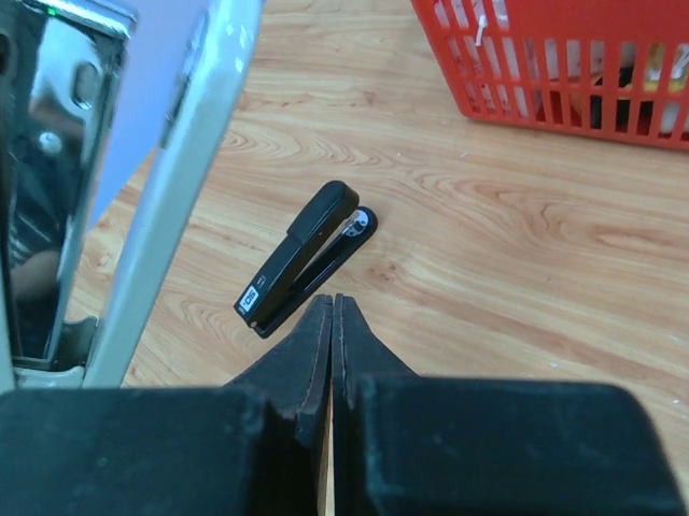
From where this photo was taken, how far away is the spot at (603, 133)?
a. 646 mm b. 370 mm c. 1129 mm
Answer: b
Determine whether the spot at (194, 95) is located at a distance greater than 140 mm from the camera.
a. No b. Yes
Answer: a
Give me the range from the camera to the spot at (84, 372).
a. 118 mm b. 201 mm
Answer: a
